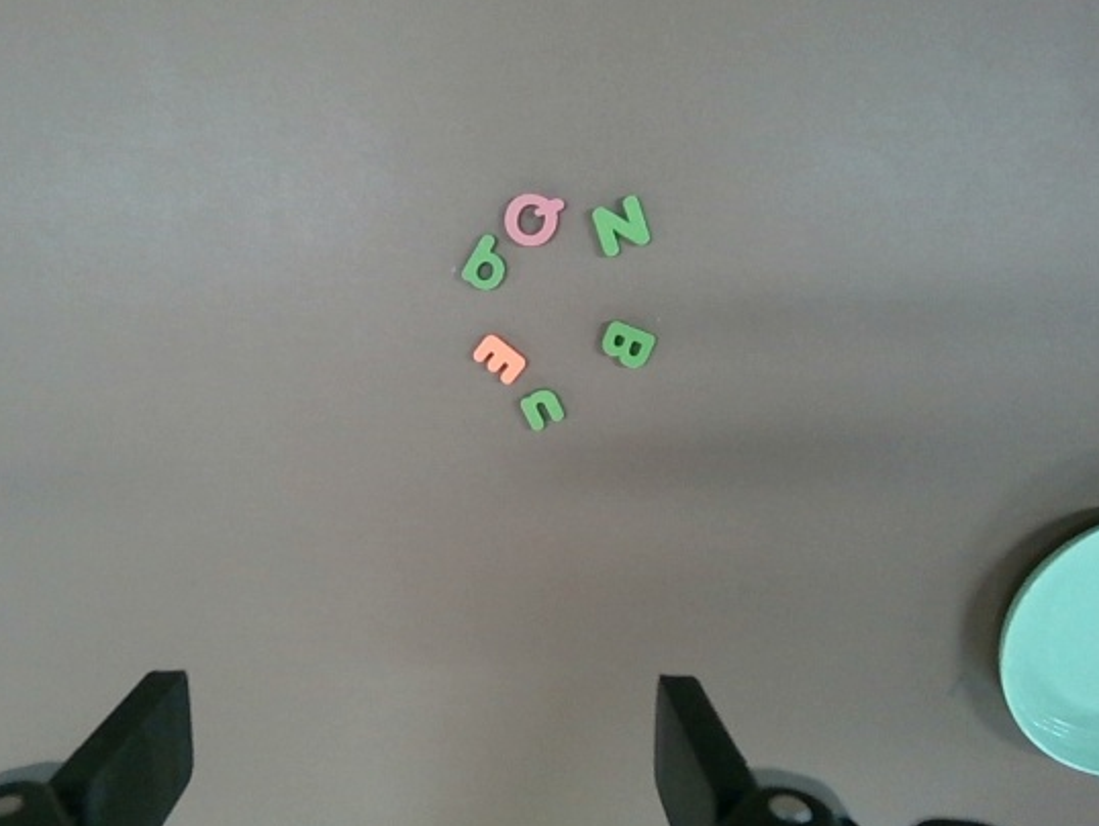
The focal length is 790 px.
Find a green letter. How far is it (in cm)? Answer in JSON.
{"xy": [609, 225], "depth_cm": 50.0}
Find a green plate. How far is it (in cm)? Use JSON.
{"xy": [1063, 624], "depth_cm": 55.2}
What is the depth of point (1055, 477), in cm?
53.3
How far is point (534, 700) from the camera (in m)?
0.584
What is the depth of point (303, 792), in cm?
60.9
